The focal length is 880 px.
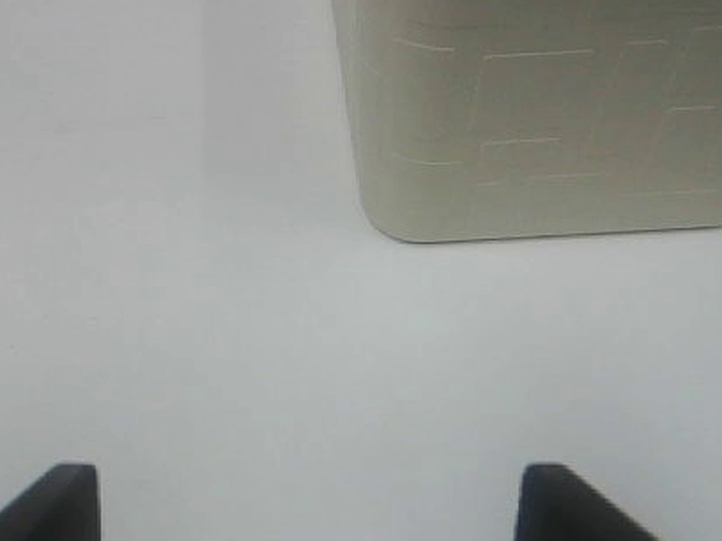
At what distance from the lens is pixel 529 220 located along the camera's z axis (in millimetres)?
462

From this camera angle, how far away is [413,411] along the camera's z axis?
408mm

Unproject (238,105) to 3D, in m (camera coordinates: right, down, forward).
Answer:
(-0.075, -0.101, 0.540)

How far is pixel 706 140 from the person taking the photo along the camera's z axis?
43.0cm

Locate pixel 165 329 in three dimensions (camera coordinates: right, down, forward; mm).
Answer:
(-97, 29, 431)

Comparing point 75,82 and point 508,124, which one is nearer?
point 508,124

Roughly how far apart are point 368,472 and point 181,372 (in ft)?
0.335

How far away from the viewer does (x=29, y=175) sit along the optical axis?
1.627ft

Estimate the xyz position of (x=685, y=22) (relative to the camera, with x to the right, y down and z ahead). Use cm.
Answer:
(13.0, -10.0, 37.2)

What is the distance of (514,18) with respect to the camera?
14.18 inches

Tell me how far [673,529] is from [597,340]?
0.097 m

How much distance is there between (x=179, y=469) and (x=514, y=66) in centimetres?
22.5

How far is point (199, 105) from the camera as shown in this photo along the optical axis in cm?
53.9

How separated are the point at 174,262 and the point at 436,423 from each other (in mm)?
161

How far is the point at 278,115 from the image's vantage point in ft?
1.756

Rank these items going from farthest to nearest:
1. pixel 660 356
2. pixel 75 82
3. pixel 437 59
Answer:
pixel 75 82 > pixel 660 356 > pixel 437 59

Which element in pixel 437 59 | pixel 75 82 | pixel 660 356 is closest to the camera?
pixel 437 59

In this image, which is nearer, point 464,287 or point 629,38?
point 629,38

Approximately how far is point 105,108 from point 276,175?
0.120 meters

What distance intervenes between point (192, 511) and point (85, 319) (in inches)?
4.70

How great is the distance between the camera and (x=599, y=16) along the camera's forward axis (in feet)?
1.194

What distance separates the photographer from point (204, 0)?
60.7 centimetres
